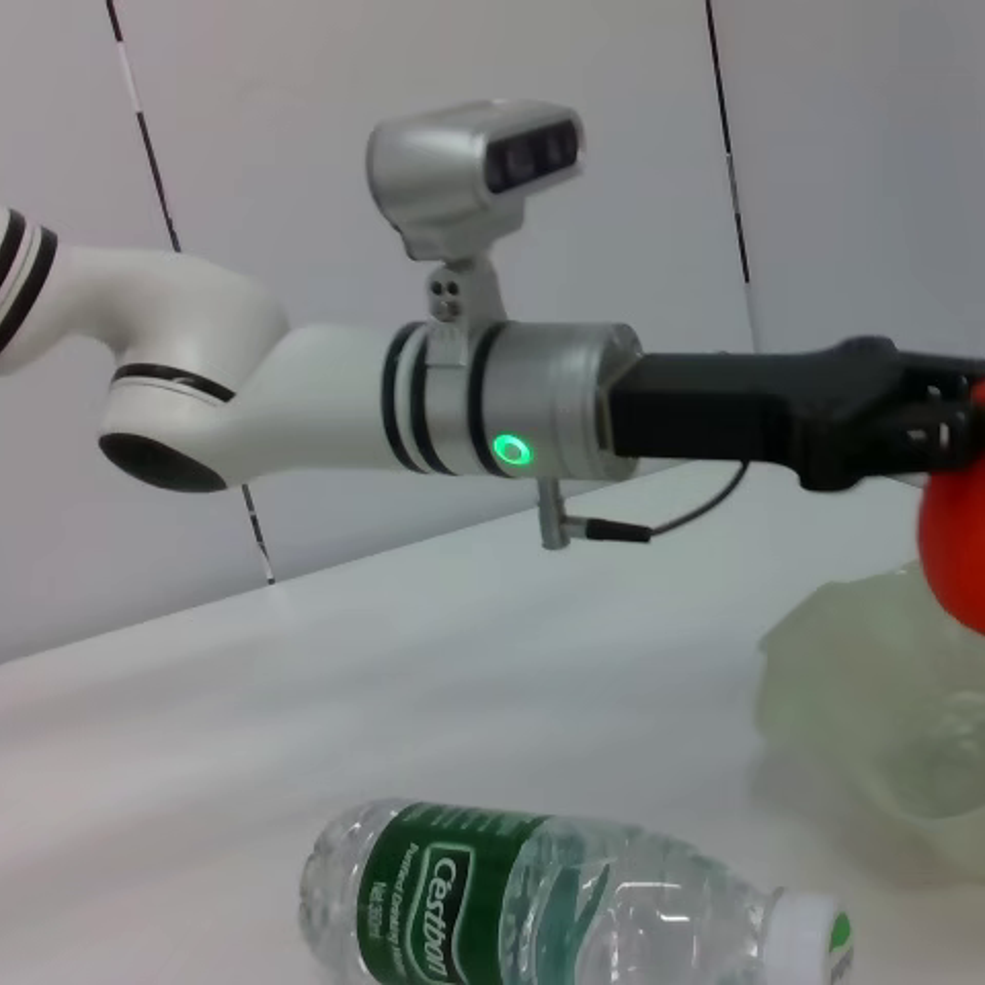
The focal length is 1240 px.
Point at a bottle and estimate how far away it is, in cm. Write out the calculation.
Position in the image: (434, 893)
Edges: (302, 892), (791, 892)
Size in pixels = 791 − 302 = 489 px
True size ≈ 16.3 cm
Distance from the camera = focal length × true size / size in pixels = 1240 × 16.3 / 489 = 41.3 cm
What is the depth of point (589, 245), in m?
0.916
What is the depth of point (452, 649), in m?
0.705
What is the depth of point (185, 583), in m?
0.853
